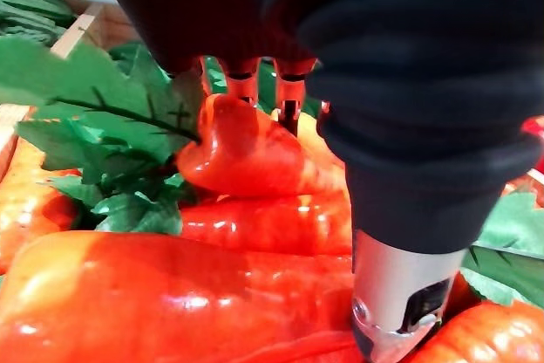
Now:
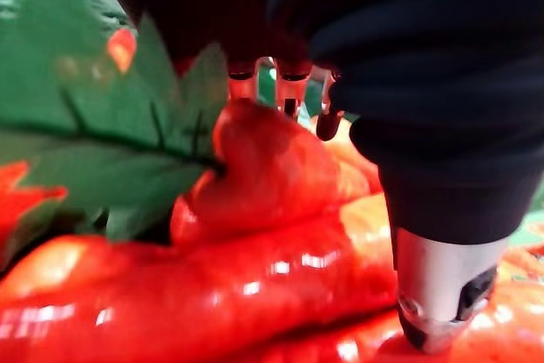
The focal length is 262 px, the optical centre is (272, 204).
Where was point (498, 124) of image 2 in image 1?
on the gripper
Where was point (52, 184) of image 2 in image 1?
moved
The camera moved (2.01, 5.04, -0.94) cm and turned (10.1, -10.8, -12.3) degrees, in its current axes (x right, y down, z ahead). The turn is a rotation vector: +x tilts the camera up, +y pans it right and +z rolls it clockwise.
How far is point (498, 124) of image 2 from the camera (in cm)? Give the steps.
Same point in image 1: it moves with the camera, so can't triangulate
Depth ≈ 3.8 cm
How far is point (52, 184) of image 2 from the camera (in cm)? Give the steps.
Same point in image 1: it moved, so can't triangulate
Depth ≈ 7.0 cm
